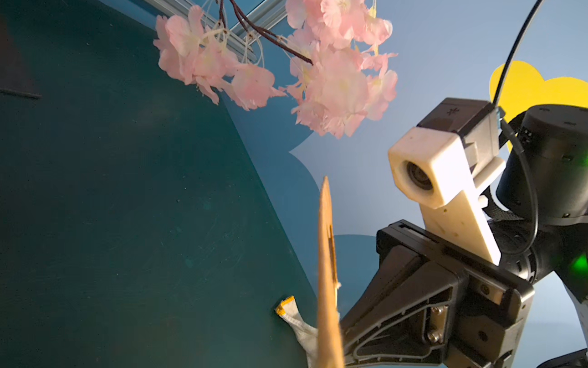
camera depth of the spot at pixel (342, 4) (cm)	26.4
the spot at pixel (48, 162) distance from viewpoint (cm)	32.3
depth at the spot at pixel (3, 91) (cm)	31.8
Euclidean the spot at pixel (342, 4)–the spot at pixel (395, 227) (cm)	17.4
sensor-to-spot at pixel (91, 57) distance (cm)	44.1
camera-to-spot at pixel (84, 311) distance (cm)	28.0
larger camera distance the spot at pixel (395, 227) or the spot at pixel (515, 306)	spot at pixel (395, 227)
